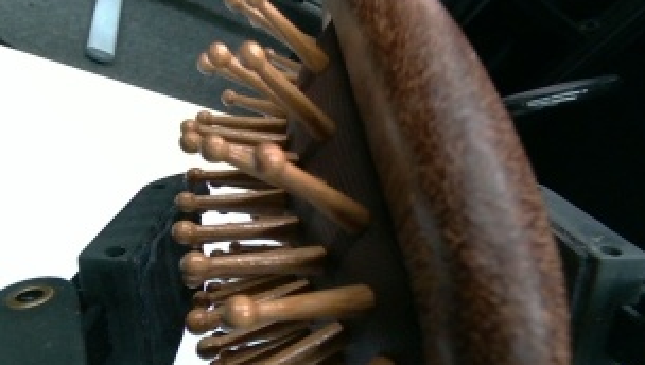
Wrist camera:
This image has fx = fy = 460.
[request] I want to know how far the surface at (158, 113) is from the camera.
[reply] about 13.3 in
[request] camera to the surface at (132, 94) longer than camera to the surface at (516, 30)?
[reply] no
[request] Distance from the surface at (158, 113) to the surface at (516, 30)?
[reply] about 47.7 in
